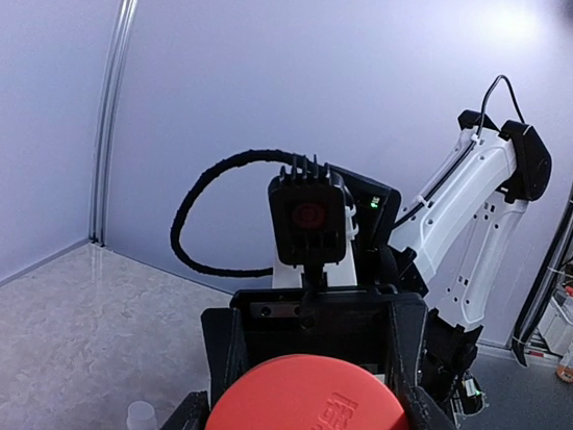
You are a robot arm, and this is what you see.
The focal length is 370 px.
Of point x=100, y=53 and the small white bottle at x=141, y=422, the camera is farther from point x=100, y=53.
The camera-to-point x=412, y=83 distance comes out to 0.619 metres.
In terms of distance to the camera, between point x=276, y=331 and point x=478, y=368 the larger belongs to point x=478, y=368.
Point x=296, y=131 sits 0.689 metres from the camera.
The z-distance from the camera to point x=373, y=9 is 0.600 metres.
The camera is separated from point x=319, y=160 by 0.692 metres.
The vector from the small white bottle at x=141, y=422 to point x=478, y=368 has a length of 0.599 metres.
